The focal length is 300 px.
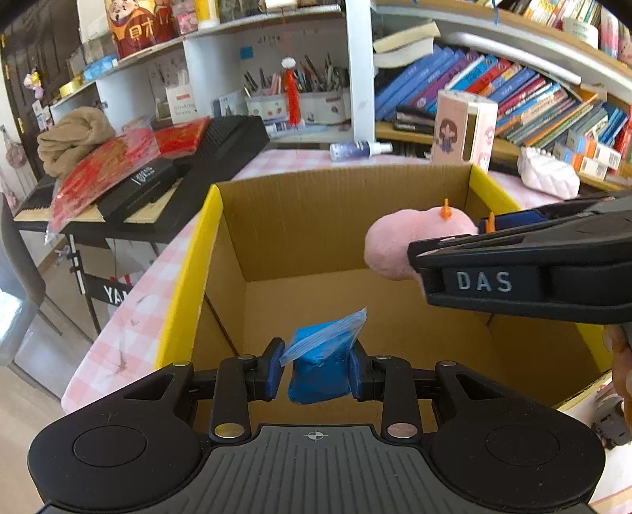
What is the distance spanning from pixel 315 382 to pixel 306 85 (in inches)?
28.55

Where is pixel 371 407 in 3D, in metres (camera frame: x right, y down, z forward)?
(0.041, 0.102, 0.207)

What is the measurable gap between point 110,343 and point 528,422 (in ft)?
1.14

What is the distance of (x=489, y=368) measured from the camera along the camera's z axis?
0.21 metres

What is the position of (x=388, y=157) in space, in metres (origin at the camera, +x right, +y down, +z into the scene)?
(0.132, -0.217, 0.512)

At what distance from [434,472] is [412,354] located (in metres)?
0.20

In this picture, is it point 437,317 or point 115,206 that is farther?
point 115,206

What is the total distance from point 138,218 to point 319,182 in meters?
0.35

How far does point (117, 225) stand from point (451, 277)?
0.51 metres

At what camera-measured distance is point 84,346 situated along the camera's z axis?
43.20 inches

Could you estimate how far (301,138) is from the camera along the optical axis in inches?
24.63

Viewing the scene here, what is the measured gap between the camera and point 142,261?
3.642 ft

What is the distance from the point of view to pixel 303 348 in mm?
121

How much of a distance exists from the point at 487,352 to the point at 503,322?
0.03 metres

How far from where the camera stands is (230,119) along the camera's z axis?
1.876 ft

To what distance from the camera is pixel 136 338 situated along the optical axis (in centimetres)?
26.2

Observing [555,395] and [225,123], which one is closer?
[555,395]

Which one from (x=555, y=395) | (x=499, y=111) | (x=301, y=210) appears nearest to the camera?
(x=555, y=395)

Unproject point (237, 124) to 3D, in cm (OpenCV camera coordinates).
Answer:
(-17.1, -31.7, 55.6)

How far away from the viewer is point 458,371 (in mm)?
86

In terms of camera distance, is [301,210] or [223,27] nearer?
[301,210]

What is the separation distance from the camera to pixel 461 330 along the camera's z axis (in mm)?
245

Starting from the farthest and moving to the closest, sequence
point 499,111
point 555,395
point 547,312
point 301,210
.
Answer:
point 499,111 > point 301,210 > point 555,395 > point 547,312
